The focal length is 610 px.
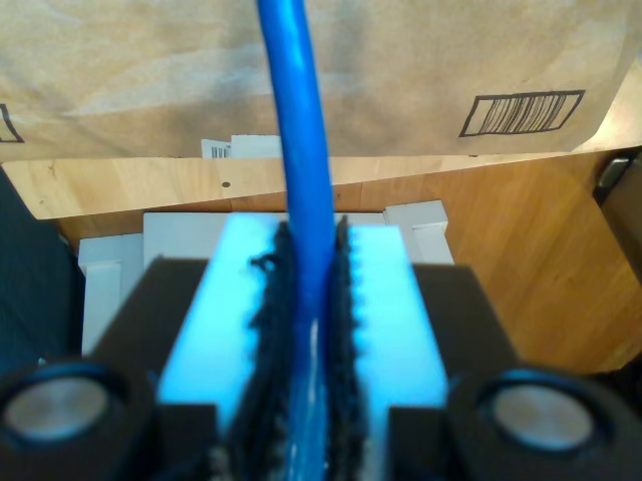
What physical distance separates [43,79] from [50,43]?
2.2cm

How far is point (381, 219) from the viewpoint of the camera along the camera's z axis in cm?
211.2

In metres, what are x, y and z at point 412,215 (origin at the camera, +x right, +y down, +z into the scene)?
(0.293, -0.079, 2.121)

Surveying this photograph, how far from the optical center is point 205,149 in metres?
0.400

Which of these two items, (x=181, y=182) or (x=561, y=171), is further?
(x=561, y=171)

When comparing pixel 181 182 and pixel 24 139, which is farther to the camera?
pixel 181 182

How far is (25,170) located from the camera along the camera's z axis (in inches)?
20.70

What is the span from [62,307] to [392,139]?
149.6 cm

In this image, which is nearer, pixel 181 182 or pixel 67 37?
pixel 67 37

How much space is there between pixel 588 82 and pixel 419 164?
0.232 m

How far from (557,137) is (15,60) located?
358mm

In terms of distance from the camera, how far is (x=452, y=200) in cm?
218.6

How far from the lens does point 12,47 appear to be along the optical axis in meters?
0.325

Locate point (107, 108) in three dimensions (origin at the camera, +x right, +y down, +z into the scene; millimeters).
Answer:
(-127, -75, 355)

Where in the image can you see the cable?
(301, 151)

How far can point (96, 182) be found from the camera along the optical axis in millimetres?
552

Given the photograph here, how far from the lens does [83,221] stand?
1.829 m

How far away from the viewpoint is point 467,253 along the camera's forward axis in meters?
2.498
